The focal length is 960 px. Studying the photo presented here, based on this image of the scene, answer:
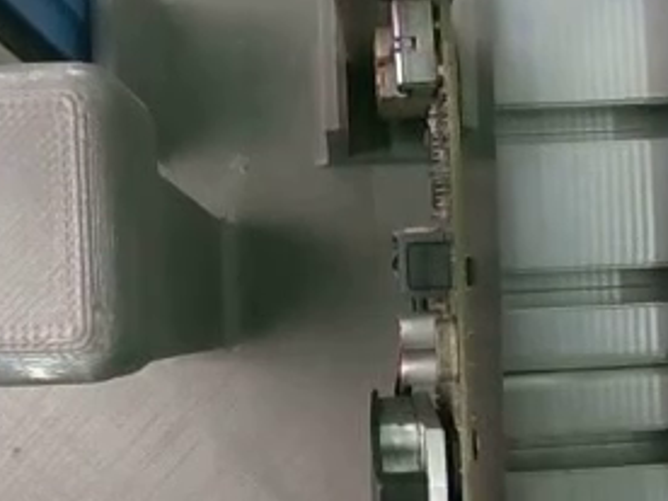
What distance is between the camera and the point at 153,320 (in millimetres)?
97

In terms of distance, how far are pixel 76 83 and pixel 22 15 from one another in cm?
8.5

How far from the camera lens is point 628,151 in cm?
23.2

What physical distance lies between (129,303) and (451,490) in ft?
0.251

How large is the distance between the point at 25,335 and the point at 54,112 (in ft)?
0.064

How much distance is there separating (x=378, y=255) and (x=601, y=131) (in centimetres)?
6.3

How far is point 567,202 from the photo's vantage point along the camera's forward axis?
232mm

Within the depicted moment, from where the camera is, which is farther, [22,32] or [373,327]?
[373,327]

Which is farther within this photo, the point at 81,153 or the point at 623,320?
the point at 623,320

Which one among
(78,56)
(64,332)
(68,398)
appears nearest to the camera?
(64,332)

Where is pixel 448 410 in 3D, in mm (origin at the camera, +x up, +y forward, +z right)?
(-25, 149, 18)

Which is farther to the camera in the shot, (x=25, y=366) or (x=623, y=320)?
(x=623, y=320)

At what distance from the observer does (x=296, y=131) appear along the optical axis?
8.98 inches

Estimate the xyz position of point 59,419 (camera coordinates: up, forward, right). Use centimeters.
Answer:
(-4.0, 22.4, -6.4)

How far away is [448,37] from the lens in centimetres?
14.8

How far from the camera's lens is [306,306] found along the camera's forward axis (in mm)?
225

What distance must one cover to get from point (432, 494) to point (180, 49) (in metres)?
0.131

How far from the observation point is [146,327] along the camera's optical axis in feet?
0.305

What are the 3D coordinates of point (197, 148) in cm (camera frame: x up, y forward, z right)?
(2.3, 22.8, -3.2)

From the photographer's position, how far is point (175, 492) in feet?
0.732

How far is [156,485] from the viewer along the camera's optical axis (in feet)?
0.732

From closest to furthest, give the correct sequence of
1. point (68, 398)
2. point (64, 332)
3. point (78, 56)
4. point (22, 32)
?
1. point (64, 332)
2. point (22, 32)
3. point (78, 56)
4. point (68, 398)

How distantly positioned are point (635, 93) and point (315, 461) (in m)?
0.118
